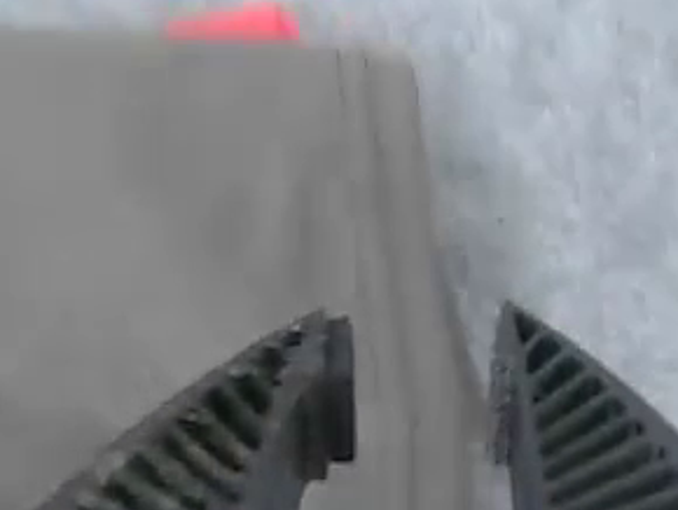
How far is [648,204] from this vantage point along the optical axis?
296 mm

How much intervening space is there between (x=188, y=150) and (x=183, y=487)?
5.58 inches

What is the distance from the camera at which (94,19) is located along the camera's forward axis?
28.6 centimetres

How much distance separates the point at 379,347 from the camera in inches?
9.10

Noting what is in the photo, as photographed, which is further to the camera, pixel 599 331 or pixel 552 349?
pixel 599 331

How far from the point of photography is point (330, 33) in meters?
0.294

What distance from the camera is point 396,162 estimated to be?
9.61 inches

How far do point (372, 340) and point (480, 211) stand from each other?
74 mm

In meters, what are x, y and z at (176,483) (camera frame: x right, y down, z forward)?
(-0.015, 0.022, 0.105)

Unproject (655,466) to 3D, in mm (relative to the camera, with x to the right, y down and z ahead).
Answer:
(31, 21, 104)

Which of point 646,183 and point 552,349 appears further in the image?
point 646,183

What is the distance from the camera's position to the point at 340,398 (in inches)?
5.13

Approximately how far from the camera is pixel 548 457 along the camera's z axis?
0.110 m

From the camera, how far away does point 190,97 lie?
240 mm

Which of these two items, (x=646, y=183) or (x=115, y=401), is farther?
(x=646, y=183)

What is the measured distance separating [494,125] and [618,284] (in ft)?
0.185

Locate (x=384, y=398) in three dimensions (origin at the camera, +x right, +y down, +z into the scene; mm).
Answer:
(10, 31, 228)

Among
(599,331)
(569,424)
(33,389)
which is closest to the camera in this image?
(569,424)

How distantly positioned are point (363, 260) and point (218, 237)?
0.032m

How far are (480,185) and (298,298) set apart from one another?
8.2 cm

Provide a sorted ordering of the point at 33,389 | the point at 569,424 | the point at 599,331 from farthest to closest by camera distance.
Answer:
the point at 599,331 > the point at 33,389 > the point at 569,424

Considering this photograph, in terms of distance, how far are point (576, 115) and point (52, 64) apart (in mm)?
144

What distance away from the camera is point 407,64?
253mm
